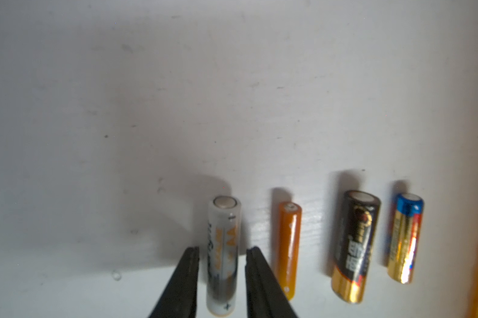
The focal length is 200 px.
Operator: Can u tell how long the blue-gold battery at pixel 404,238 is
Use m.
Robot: 0.044 meters.
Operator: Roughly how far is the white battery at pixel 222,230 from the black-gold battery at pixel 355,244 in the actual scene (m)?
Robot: 0.062 meters.
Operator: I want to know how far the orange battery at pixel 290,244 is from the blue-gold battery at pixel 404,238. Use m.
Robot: 0.059 meters.
